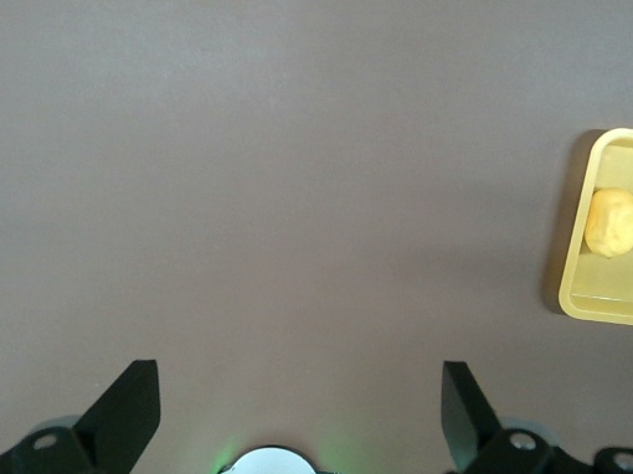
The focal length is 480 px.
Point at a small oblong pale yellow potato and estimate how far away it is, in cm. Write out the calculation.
Pixel: (616, 211)
Opposite edges: (606, 255), (621, 189)
Span in pixels = √((621 − 606)² + (255 − 189)²) = 68 px
Real span ≈ 9.0 cm
Distance from the camera = focal length × real span / span in pixels = 480 × 9.0 / 68 = 63.5 cm
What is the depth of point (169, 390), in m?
0.739
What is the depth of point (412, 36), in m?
0.624
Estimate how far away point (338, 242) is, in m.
0.681
